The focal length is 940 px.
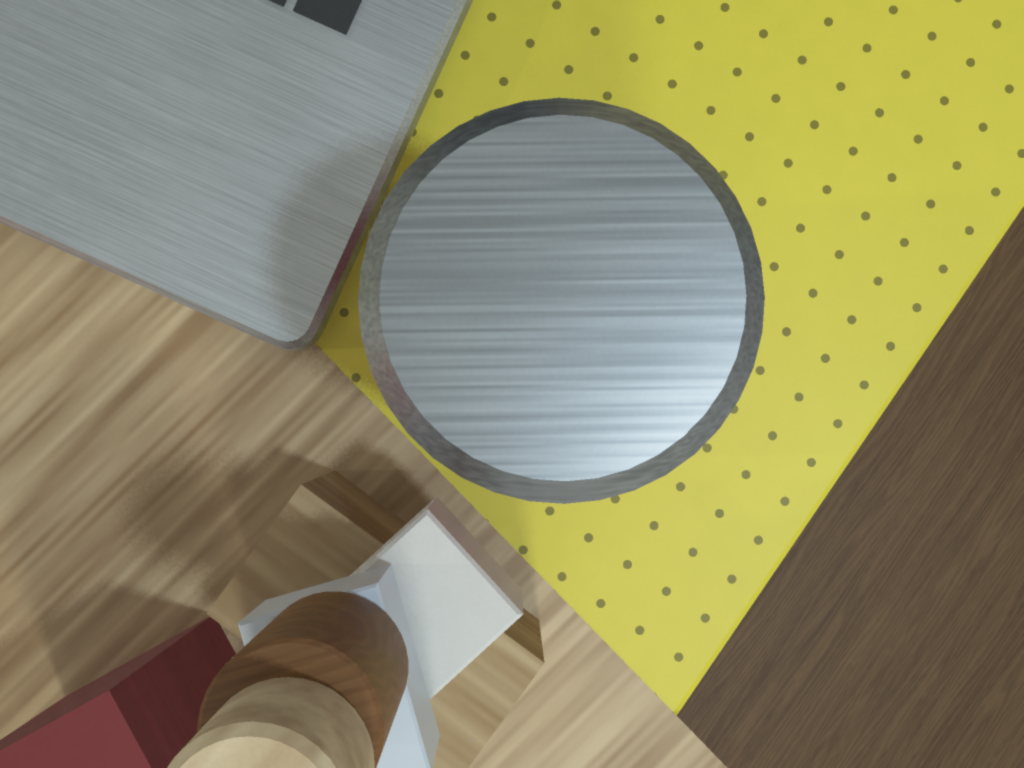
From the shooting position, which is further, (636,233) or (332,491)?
(332,491)

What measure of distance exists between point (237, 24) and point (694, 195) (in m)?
0.168

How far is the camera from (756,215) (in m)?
0.270

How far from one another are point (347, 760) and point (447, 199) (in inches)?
3.29

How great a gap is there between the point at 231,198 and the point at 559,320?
5.72 inches

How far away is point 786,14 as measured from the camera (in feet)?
0.890

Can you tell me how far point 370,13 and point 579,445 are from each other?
0.166 metres

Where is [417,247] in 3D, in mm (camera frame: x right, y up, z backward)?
(-15, 22, -148)

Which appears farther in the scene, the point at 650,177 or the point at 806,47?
the point at 806,47

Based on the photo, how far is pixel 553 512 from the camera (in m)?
0.269

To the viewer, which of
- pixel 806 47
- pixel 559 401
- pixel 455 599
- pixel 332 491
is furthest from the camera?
pixel 806 47

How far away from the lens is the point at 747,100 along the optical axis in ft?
0.889

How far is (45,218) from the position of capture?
0.846 feet

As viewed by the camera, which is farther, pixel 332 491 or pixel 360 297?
pixel 332 491

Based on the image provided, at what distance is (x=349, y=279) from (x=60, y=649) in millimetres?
135

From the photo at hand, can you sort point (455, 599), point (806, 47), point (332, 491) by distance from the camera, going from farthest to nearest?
1. point (806, 47)
2. point (332, 491)
3. point (455, 599)

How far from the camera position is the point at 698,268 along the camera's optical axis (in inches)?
5.82

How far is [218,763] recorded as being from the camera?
0.119 metres

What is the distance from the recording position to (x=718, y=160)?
271mm

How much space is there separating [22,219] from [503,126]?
0.568ft

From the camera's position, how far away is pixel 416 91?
25.9 cm

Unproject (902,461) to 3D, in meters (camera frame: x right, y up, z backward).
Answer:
(0.402, -0.080, -0.963)

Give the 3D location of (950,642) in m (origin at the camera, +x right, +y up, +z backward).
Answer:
(0.450, -0.265, -0.960)
